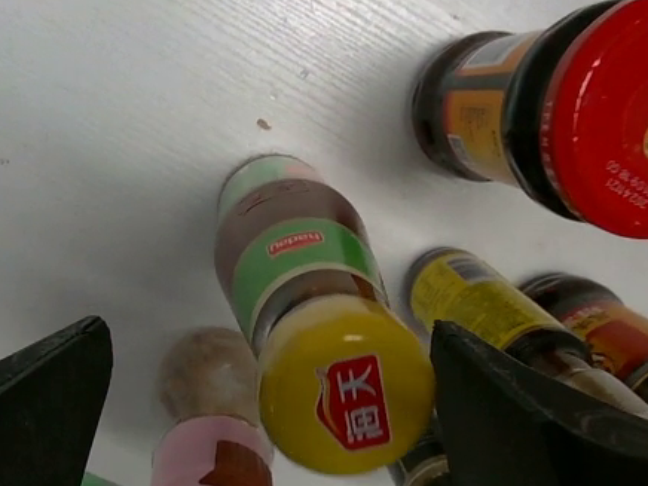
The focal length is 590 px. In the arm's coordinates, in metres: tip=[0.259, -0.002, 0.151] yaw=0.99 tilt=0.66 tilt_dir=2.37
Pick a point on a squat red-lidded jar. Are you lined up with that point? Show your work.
Squat red-lidded jar: pixel (629, 115)
Going straight down, the gripper lands at: (268, 331)
Error right in the picture ≈ 0.096 m
Error up in the picture ≈ 0.055 m
Picture right, in the arm's axes = (cos(yaw), sin(yaw)) = (cos(0.99), sin(0.99)) = (0.549, 0.836)
Picture up, in the arm's axes = (-sin(yaw), cos(yaw)) = (-0.836, 0.549)
Move = error right · picture right + error up · picture up = 0.096 · (0.549, 0.836) + 0.055 · (-0.836, 0.549) = (0.007, 0.110) m
New position = tip + move = (0.259, -0.002) + (0.007, 0.110) = (0.266, 0.108) m
Distance to move = √(0.007² + 0.110²) = 0.110 m
Lined up (within 0.02 m)? 0.110 ≥ 0.02, so no
